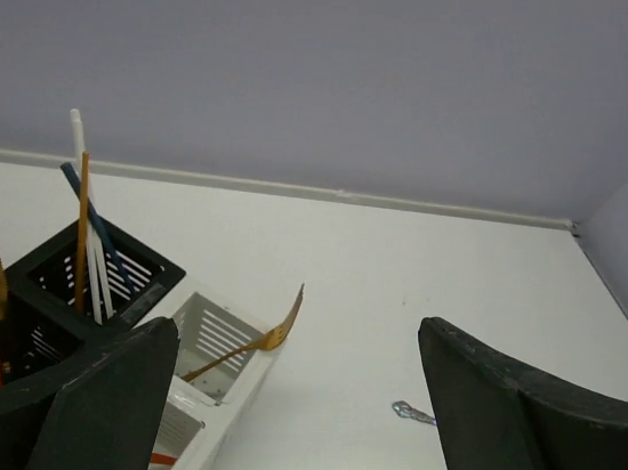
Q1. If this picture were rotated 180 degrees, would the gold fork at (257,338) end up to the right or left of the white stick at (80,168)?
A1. left

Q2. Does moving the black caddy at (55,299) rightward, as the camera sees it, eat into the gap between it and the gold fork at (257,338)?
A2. yes

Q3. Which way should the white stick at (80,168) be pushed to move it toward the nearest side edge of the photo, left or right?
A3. left

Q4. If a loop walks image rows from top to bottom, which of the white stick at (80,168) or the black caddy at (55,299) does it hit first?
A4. the white stick

